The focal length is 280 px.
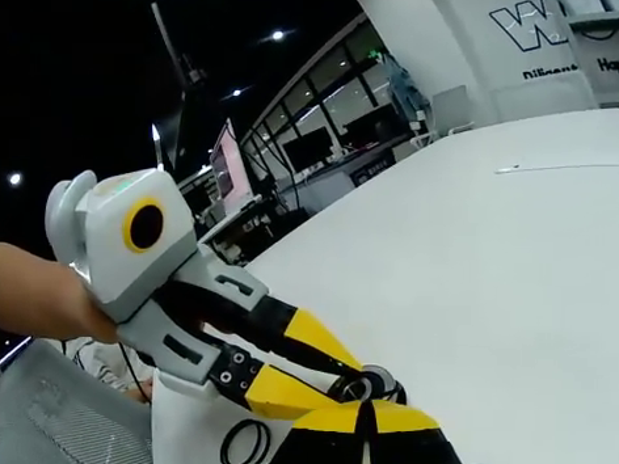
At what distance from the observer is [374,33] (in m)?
2.733

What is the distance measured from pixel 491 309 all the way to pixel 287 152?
2.513 metres

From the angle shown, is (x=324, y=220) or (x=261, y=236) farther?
(x=261, y=236)

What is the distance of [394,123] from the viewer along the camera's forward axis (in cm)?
227.4

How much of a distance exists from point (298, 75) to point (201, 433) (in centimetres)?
431.9

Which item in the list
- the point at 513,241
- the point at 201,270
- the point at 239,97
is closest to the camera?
the point at 201,270

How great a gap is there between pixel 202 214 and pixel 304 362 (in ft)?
11.590

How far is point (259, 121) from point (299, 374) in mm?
5133

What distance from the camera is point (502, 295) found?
0.149m

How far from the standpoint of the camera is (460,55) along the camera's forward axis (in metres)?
1.710

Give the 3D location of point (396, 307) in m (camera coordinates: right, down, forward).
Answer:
(0.069, 0.060, 0.207)

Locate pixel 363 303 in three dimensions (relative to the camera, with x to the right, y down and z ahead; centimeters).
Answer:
(4.8, 6.3, 23.8)

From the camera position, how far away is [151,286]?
12.8 cm

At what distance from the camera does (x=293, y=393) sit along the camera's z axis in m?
0.118

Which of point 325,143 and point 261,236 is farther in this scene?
point 261,236

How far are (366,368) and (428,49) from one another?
2600 millimetres

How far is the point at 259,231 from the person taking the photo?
3454 millimetres

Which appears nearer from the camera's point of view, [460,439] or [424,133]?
[460,439]

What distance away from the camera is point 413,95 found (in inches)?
80.09

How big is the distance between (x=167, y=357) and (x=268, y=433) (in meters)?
0.089

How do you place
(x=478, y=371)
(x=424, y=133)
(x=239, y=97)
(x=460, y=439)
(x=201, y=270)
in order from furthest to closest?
(x=239, y=97) → (x=424, y=133) → (x=201, y=270) → (x=478, y=371) → (x=460, y=439)

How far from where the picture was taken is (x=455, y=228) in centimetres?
27.2

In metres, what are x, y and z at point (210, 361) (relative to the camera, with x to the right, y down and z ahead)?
(-0.052, 0.062, 0.123)
